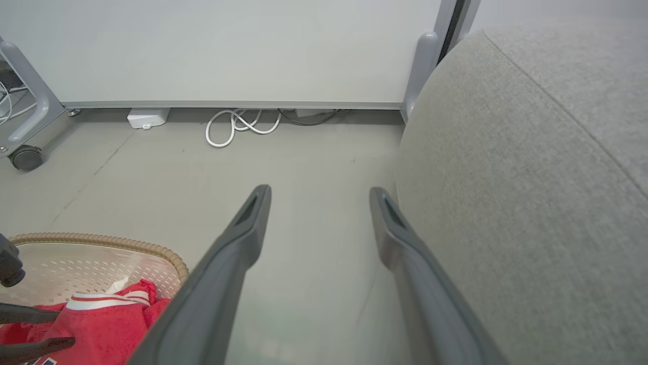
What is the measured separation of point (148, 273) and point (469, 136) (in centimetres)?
39.5

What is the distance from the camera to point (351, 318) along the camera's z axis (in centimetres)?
37.1

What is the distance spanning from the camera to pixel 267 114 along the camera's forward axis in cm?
71.8

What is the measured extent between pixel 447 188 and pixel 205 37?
56.3 centimetres

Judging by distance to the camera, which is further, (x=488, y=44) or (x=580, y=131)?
(x=488, y=44)

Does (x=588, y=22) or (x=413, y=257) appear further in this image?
(x=588, y=22)

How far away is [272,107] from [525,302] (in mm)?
623

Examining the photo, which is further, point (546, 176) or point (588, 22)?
point (588, 22)

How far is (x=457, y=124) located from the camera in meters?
0.214

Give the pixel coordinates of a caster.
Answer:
(25, 156)

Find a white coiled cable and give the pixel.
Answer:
[238,127]

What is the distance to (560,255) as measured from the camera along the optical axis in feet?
0.366

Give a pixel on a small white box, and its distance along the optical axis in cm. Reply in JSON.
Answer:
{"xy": [146, 117], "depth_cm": 67.6}

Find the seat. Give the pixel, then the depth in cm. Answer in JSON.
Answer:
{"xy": [531, 202], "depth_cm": 13.2}

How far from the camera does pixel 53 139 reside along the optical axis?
2.176 feet

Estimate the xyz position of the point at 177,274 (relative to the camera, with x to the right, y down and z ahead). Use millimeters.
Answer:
(-153, 99, 261)

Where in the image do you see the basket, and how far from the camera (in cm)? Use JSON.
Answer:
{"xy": [100, 241], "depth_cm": 28.1}

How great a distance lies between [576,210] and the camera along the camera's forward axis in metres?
0.112

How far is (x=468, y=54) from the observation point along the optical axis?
0.240m

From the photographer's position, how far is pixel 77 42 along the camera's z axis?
525 millimetres

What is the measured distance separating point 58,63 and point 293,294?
0.772m

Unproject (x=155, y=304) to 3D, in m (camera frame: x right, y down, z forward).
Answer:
(-0.216, 0.161, 0.314)
